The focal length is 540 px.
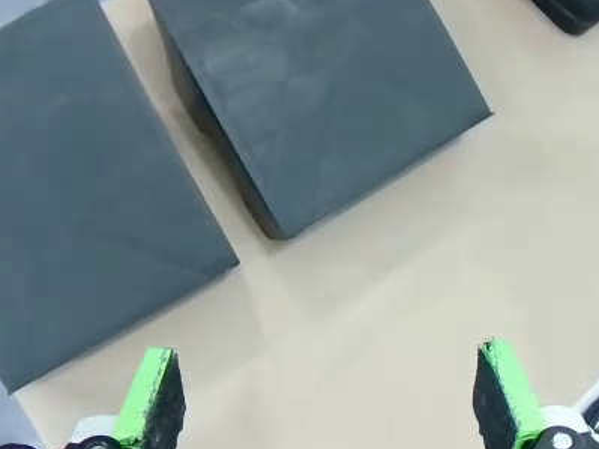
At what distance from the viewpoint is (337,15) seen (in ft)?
1.365

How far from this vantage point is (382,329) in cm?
46.2

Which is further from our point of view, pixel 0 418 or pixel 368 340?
pixel 0 418

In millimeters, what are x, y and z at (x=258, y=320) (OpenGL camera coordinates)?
(-35, -82, -455)

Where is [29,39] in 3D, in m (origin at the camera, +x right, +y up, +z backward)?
(-0.210, 0.141, -0.366)

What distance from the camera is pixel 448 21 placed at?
530mm

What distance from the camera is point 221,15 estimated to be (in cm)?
39.6

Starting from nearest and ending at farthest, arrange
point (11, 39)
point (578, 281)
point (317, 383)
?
point (11, 39)
point (317, 383)
point (578, 281)

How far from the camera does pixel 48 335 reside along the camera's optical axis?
0.373m

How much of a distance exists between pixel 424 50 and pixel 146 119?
0.768 ft

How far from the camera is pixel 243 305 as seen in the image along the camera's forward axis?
457 millimetres

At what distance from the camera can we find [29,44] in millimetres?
366

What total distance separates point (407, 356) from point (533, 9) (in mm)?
408

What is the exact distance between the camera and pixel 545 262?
0.487 meters

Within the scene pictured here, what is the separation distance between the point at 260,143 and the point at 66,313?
195mm

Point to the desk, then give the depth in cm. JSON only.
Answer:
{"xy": [433, 277], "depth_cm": 47.5}

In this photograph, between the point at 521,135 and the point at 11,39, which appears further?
the point at 521,135

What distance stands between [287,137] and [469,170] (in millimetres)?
193
